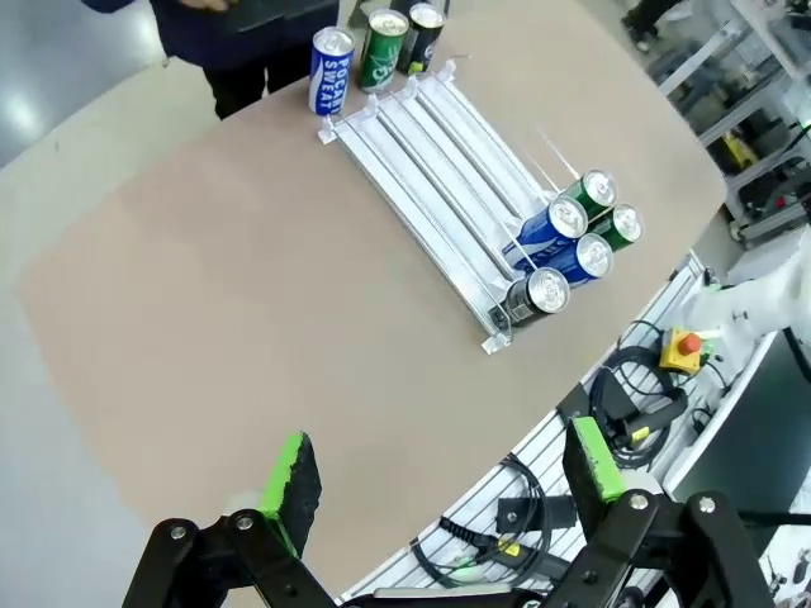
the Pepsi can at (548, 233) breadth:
0.051 m
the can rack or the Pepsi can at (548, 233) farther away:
The can rack
